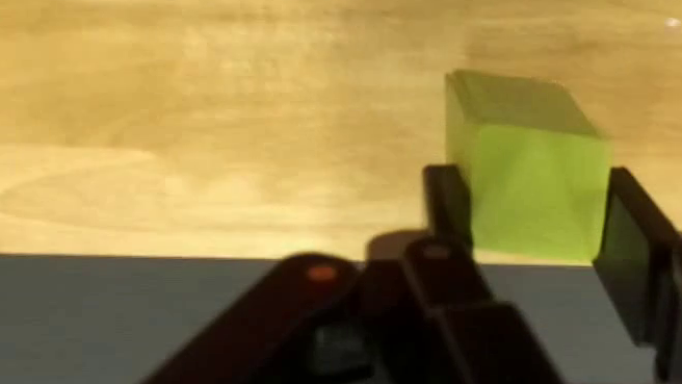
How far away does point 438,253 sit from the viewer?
0.12 m

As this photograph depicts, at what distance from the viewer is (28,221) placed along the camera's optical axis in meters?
0.40

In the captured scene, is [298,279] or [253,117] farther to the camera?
[253,117]

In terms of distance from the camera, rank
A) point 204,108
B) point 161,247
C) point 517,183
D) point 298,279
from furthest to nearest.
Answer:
point 161,247 > point 204,108 > point 517,183 > point 298,279

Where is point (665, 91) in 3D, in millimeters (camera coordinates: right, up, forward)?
(148, 46, 336)

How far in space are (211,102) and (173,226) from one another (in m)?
0.08

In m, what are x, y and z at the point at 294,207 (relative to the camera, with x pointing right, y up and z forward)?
(-0.023, -0.008, 0.389)

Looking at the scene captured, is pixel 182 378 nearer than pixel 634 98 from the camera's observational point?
Yes

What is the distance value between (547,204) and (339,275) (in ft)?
0.17

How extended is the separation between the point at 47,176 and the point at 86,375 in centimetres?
18.4

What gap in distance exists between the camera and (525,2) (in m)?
0.31

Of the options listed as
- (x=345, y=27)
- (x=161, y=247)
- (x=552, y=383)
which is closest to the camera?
(x=552, y=383)

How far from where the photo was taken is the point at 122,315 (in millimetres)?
464

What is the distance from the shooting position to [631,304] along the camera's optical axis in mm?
142

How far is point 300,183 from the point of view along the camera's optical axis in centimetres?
37.9

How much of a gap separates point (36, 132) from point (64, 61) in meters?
0.04

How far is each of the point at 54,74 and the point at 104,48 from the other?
0.03m

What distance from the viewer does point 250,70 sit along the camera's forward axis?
0.34 meters

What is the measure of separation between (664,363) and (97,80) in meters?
0.28

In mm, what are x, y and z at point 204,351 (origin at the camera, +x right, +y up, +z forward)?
(-18, -21, 102)

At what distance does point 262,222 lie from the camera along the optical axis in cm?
39.7

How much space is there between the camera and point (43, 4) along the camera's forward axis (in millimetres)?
324

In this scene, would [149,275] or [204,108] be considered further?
[149,275]
